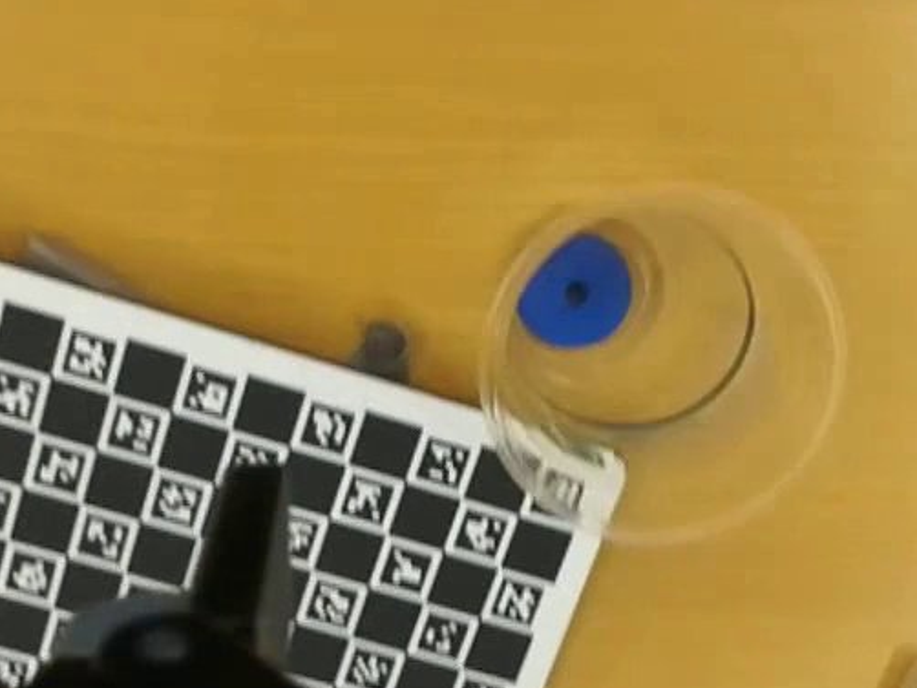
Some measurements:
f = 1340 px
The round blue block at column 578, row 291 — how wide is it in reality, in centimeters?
3.9 cm

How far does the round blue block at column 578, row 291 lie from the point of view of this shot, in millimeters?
440 mm

